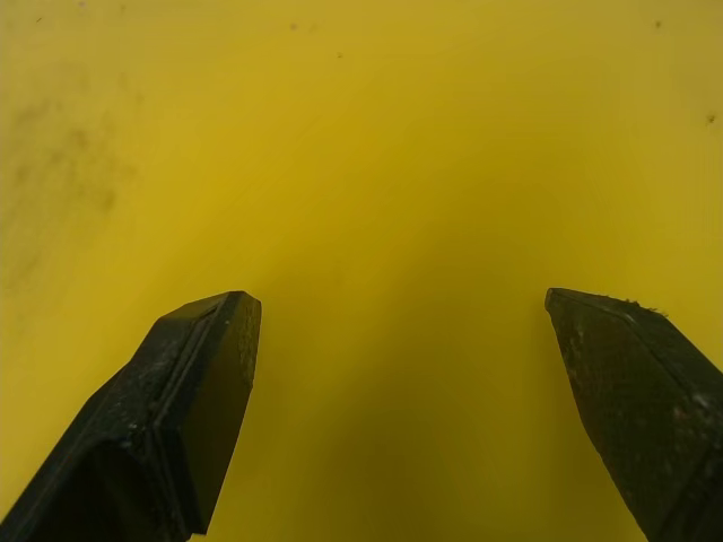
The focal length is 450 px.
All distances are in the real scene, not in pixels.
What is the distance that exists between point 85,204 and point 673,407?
15.3 centimetres

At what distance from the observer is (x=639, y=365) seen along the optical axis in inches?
2.70

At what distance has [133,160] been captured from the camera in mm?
140

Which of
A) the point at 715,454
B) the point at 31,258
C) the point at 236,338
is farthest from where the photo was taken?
the point at 31,258

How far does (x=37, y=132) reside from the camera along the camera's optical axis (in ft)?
0.489

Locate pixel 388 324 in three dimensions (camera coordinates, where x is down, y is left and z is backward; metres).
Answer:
(0.013, -0.006, -0.097)

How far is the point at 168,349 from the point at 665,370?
0.244ft

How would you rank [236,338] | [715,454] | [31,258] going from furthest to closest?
1. [31,258]
2. [236,338]
3. [715,454]

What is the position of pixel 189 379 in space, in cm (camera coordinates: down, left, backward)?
(1.6, 2.4, -6.4)

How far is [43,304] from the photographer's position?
4.84 inches

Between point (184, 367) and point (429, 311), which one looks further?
point (429, 311)

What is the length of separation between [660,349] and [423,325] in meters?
0.043

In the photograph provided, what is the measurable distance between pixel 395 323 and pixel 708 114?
10.4cm

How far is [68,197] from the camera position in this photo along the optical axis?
0.137 m

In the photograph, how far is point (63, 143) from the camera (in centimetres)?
14.6

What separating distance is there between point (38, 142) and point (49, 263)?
0.157 ft

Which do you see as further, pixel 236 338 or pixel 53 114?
pixel 53 114

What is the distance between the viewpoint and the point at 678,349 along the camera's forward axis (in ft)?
0.219

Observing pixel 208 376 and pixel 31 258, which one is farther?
pixel 31 258

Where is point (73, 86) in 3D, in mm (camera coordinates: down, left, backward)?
(-64, 100, -156)

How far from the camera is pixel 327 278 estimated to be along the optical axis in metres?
0.105

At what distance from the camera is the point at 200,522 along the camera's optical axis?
66 millimetres
